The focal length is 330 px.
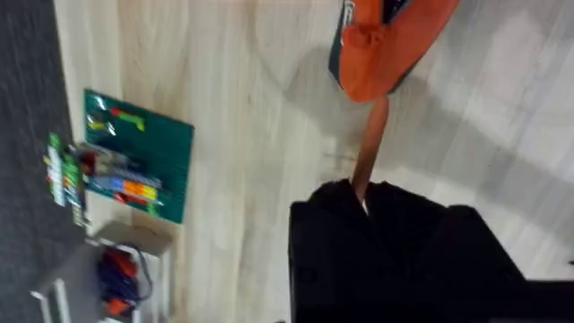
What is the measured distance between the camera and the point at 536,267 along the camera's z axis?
1.312 ft

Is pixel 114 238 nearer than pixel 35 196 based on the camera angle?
Yes

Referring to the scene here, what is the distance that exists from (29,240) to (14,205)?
0.833 feet

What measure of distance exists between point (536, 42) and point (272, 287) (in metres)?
0.450

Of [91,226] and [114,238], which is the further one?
[91,226]

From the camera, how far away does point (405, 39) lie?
257 millimetres

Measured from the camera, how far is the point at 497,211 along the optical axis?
1.255 feet

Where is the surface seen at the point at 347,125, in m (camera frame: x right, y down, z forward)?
(0.074, -0.046, 0.381)

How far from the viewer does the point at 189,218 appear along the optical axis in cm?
49.2

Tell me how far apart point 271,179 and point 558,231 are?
34.3 centimetres

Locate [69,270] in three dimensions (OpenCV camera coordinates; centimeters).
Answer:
(-29.1, 14.3, 44.2)

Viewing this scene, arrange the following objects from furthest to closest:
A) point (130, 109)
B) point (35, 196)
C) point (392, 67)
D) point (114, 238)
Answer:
point (35, 196)
point (114, 238)
point (130, 109)
point (392, 67)

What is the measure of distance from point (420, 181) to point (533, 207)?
0.415ft

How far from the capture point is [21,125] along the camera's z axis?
1.629 meters

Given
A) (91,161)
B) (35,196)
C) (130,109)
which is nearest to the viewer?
(91,161)

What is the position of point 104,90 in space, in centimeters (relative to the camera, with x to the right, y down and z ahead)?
(-24.0, -10.0, 43.6)

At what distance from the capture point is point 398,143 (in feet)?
1.235

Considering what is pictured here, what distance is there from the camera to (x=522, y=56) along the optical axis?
1.040ft

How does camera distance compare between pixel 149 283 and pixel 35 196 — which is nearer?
pixel 149 283

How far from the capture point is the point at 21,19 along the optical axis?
1.402 meters

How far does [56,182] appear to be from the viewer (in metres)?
0.379

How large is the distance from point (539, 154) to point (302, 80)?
0.267 meters

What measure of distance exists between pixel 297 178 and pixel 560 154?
287 mm
